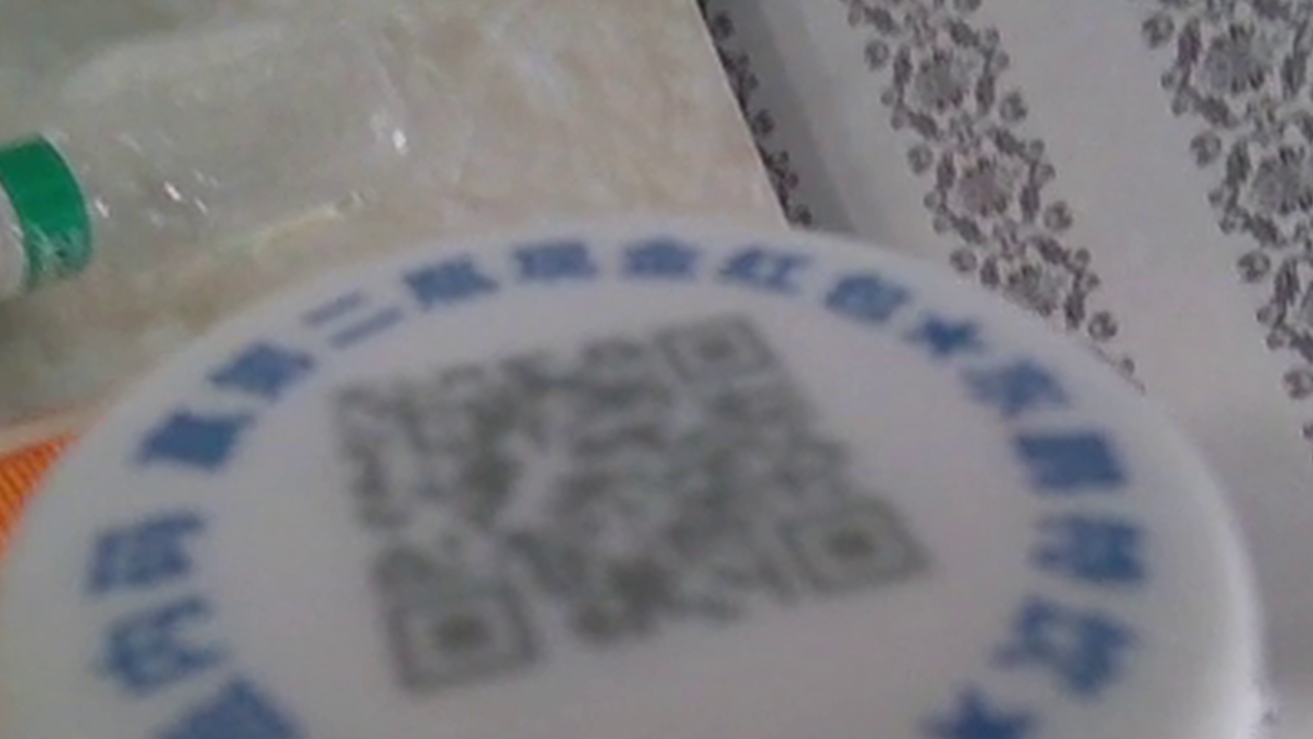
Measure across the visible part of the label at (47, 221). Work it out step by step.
Real span ≈ 3.3 cm
Opposite edges: (21, 143), (65, 274)
Apparent span = √((65 − 21)² + (274 − 143)²) = 138 px
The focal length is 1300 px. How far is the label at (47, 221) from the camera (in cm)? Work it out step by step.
Distance from the camera = focal length × real span ÷ apparent span = 1300 × 3.3 ÷ 138 = 31.1 cm
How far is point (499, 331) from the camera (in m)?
0.071
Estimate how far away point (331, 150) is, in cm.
40.1
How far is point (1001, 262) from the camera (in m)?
0.672
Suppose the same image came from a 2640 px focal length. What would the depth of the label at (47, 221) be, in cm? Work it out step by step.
Distance from the camera = focal length × real span ÷ apparent span = 2640 × 3.3 ÷ 138 = 63.1 cm
